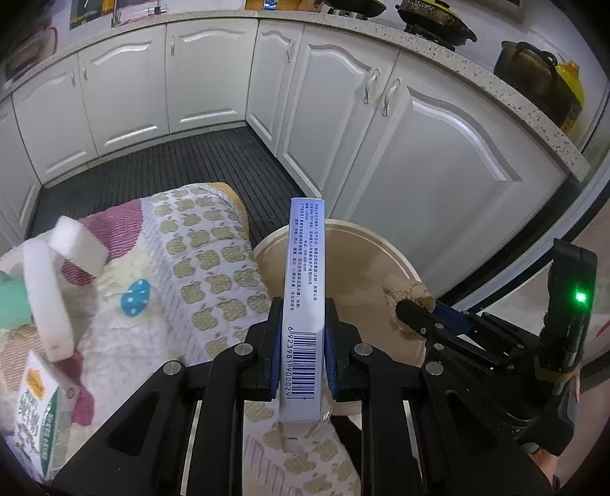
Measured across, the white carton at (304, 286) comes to 2 centimetres.
